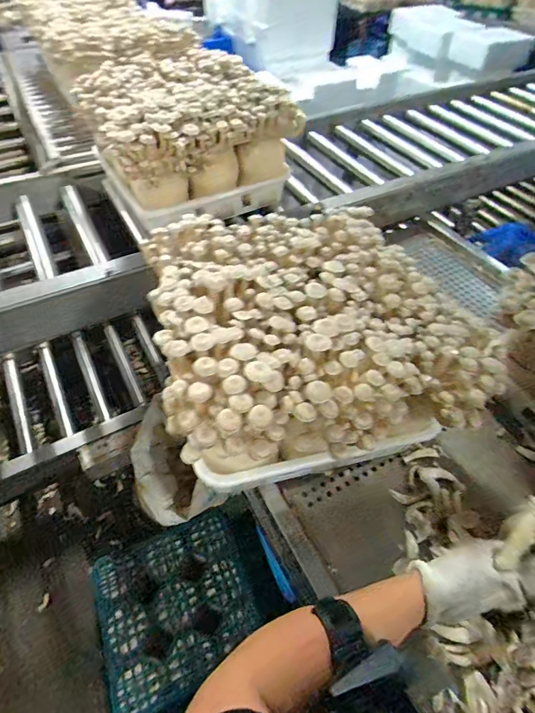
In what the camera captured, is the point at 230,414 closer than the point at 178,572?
Yes

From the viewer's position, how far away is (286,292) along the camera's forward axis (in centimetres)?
63.8

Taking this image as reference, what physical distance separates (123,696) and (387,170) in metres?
1.891

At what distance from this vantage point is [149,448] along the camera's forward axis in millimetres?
1190

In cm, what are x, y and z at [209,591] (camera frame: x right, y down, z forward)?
(-17.5, 70.4, 121.5)

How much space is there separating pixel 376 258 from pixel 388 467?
0.391 metres

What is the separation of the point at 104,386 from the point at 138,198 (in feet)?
2.906

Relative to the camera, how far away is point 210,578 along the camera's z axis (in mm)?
1231

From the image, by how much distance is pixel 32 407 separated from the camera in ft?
6.035

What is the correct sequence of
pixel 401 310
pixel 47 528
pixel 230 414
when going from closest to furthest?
pixel 230 414, pixel 401 310, pixel 47 528

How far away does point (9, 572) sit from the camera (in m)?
1.468

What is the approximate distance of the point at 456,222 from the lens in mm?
1854

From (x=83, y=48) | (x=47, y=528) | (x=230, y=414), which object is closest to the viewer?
(x=230, y=414)

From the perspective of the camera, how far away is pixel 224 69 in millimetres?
1086

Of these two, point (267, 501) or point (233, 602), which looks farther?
point (233, 602)

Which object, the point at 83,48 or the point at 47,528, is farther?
the point at 47,528

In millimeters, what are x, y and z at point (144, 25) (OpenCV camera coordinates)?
(-483, -1300, 1592)

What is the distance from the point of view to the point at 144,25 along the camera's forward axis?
5.225 ft

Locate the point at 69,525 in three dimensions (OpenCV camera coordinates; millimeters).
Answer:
(-769, 658, 1580)

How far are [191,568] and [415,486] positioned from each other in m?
0.824

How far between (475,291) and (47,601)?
1816 millimetres

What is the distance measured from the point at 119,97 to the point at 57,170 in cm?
42.9

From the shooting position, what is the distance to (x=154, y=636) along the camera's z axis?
3.749ft
